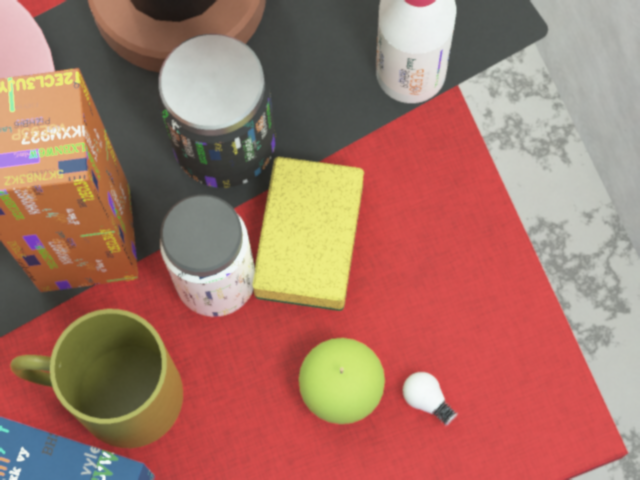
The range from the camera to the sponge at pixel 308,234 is 1009 mm.
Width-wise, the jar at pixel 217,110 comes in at 77 mm.
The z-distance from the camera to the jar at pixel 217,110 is 951 mm.
